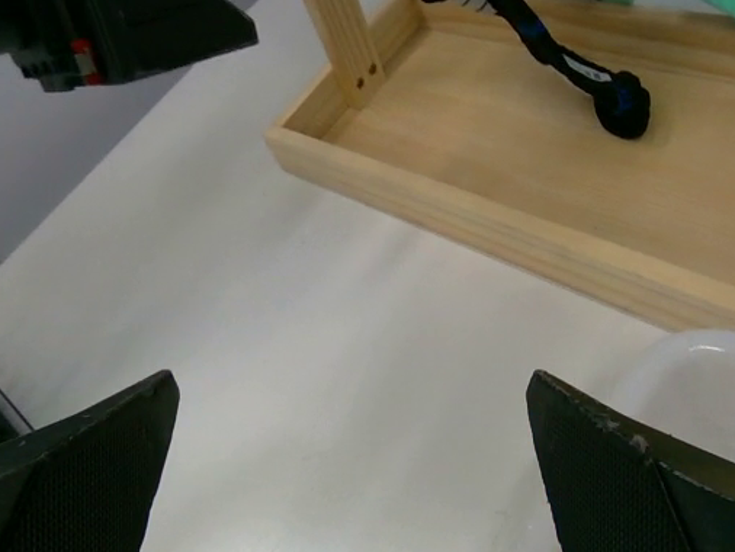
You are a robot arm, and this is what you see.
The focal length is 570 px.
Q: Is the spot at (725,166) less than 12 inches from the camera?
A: no
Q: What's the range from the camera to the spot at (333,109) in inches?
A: 22.8
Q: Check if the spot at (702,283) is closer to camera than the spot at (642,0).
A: yes
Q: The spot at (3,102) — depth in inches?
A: 26.4
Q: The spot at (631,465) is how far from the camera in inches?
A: 3.6
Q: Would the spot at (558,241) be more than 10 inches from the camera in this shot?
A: yes
